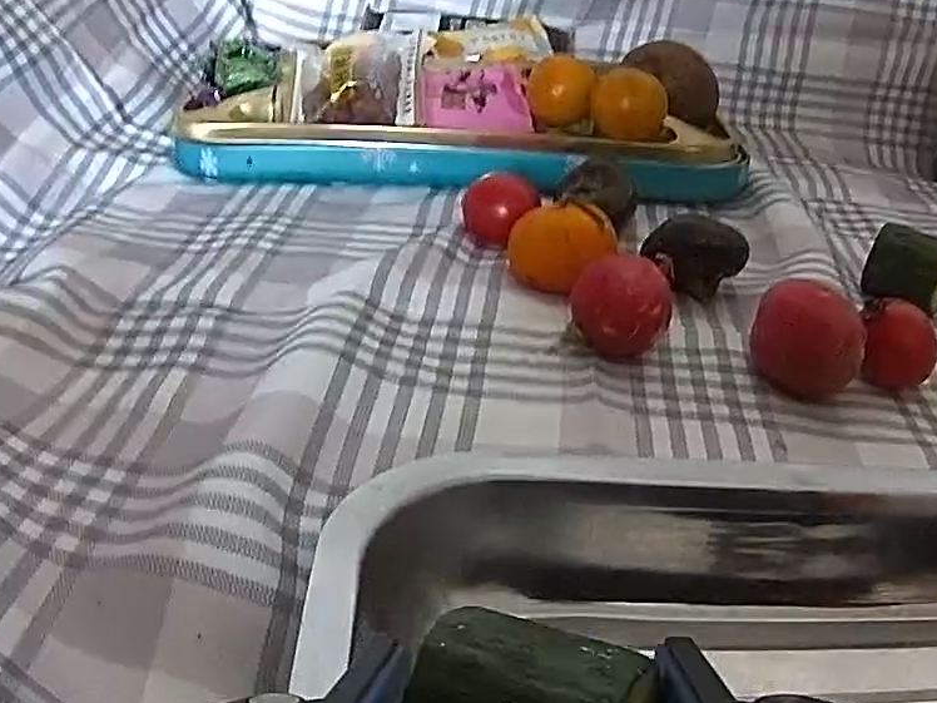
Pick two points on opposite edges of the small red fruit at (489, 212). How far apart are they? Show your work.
Physical span ≈ 3.3 cm
Opposite edges: (471, 235), (519, 176)
Span in pixels = √((519 − 471)² + (235 − 176)²) = 76 px
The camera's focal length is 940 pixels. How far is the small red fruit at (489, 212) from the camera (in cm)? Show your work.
Depth = focal length × physical span ÷ span in pixels = 940 × 3.3 ÷ 76 = 40.8 cm
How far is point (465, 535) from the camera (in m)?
0.241
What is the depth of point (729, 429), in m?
0.295
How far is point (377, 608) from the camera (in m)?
0.219
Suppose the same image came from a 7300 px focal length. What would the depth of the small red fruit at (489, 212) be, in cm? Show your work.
Depth = focal length × physical span ÷ span in pixels = 7300 × 3.3 ÷ 76 = 317.0 cm
